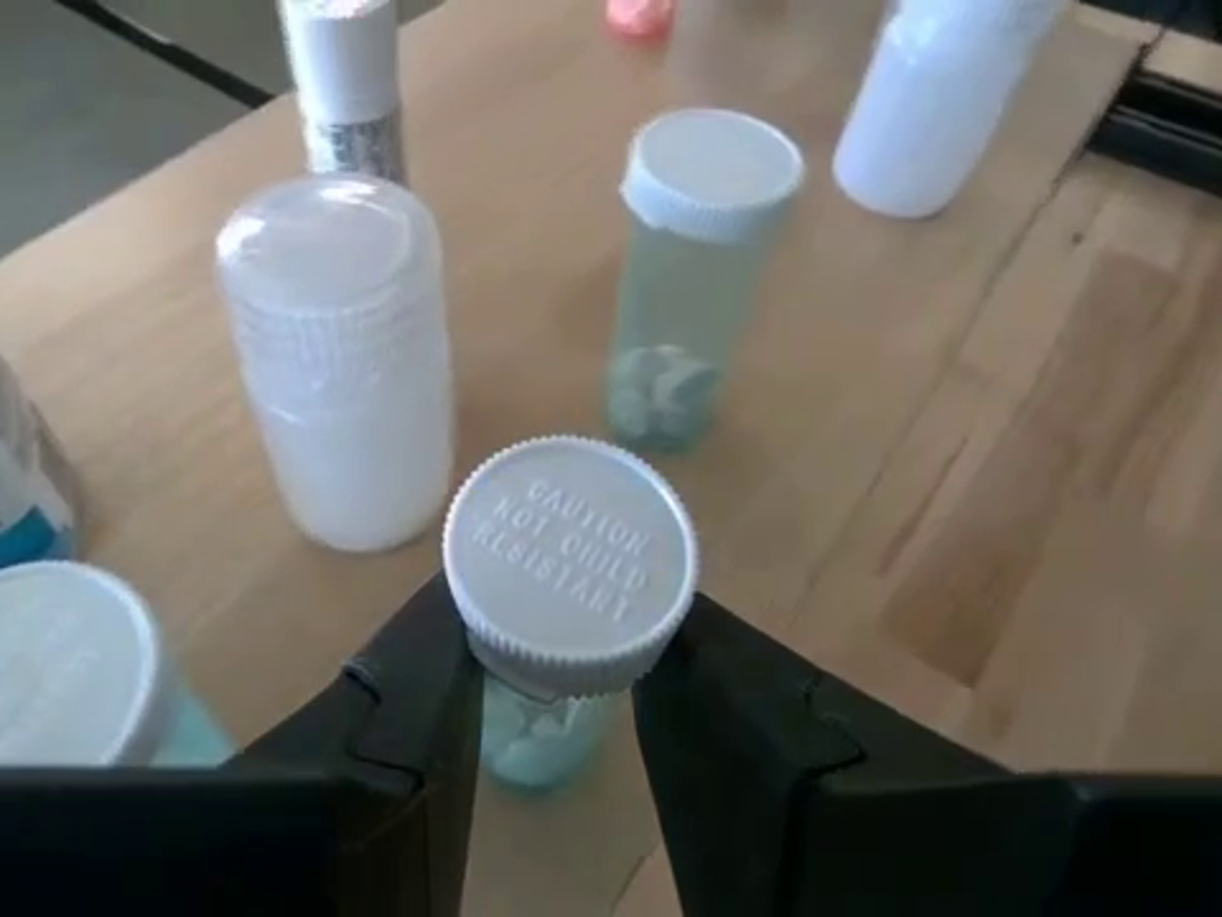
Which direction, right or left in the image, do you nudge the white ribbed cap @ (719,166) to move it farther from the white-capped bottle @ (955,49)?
left
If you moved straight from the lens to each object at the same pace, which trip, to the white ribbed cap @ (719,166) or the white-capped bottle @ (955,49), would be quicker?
the white ribbed cap
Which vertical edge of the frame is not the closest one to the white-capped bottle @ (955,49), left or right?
left
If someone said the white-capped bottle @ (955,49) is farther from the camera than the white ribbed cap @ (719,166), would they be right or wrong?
right
